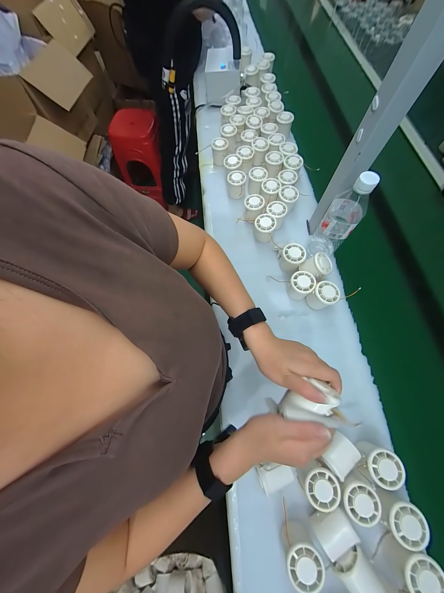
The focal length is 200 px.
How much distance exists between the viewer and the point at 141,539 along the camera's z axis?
21.7 cm

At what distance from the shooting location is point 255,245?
22.15 inches

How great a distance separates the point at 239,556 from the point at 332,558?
149 mm

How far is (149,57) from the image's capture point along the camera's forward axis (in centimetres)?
88.2

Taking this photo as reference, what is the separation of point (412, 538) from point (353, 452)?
0.12 meters

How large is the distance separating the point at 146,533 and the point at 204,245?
0.35 meters

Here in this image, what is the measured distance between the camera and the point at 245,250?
563mm

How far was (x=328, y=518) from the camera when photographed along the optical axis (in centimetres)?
32.5

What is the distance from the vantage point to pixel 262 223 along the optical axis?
52.2 centimetres

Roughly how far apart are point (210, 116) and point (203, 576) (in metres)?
1.61

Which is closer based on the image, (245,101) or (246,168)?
(246,168)

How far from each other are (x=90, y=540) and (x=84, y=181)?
9.45 inches

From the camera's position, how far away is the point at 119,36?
0.88m

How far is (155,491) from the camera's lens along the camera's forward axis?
0.578 ft

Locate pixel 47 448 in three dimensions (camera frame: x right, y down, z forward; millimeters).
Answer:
(-106, 92, 121)

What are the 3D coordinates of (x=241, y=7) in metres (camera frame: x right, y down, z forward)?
(0.104, -1.533, 1.058)

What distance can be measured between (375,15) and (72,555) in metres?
1.91

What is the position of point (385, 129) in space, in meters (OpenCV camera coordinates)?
(0.263, -0.269, 0.320)

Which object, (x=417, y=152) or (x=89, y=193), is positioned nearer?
(x=89, y=193)

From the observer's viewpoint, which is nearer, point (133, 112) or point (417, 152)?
point (417, 152)

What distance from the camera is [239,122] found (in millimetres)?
674

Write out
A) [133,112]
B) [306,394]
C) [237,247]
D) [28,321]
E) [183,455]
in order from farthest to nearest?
[133,112] → [237,247] → [306,394] → [183,455] → [28,321]

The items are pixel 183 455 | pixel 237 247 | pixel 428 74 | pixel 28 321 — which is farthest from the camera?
pixel 237 247
